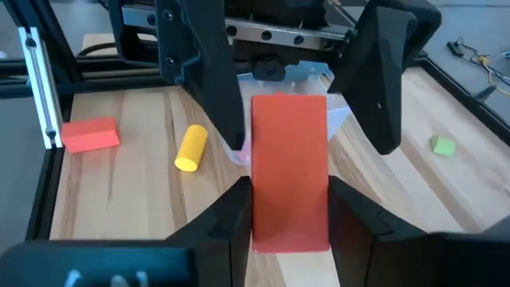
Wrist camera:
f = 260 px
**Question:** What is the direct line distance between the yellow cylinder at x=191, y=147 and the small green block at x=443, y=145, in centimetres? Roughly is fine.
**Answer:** 42 centimetres

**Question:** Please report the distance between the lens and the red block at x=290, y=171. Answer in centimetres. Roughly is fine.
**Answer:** 10 centimetres

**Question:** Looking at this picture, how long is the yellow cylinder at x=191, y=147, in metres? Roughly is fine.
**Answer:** 0.07 metres

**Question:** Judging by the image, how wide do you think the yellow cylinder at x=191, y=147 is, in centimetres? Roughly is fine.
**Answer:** 3 centimetres

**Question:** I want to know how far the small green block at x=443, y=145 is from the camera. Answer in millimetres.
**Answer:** 436 millimetres

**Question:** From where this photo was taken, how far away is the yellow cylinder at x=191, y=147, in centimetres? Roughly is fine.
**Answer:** 34 centimetres

